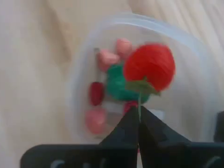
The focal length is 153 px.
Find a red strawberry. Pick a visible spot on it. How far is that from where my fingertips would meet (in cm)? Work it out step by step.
Where the fingertips would meet: pixel (138, 111), depth ≈ 10.9 cm
Red strawberry: pixel (150, 66), depth ≈ 11.1 cm
Forward = object depth - fingertip depth = 11.1 - 10.9 = 0.2 cm
Right of the fingertips ≈ 0.9 cm
Down from the fingertips ≈ -3.2 cm
Distance = √(forward² + right² + down²) = √(0.2² + 0.9² + (-3.2)²) = 3.3 cm
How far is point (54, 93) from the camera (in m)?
0.185
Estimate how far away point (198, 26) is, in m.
0.268
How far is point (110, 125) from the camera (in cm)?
19.2
